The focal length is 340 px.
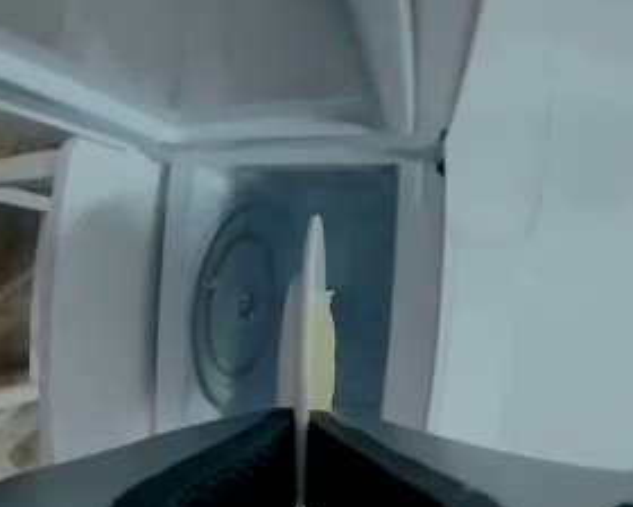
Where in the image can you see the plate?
(310, 329)

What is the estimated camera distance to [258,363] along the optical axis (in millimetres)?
447

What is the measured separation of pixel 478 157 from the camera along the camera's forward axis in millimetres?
551

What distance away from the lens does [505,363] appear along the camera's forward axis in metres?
0.521

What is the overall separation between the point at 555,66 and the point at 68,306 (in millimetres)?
699

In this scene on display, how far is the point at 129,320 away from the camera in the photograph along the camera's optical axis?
277 mm

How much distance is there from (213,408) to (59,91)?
1.030 ft

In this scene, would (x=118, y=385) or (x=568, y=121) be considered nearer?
(x=118, y=385)

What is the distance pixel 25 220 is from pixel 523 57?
0.922m

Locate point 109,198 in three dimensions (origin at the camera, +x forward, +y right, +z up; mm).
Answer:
(251, -171, 46)

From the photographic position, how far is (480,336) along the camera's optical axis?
527 millimetres

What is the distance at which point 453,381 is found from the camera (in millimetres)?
524

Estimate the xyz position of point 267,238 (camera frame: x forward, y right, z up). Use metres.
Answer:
(0.453, -0.065, 0.020)

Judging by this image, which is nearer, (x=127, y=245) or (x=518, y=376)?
(x=127, y=245)

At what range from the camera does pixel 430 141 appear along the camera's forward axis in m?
0.226

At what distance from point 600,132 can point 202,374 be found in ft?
2.283

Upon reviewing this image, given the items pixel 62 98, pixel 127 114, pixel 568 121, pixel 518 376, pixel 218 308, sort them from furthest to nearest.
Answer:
pixel 518 376, pixel 568 121, pixel 218 308, pixel 127 114, pixel 62 98

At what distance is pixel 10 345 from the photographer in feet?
1.620
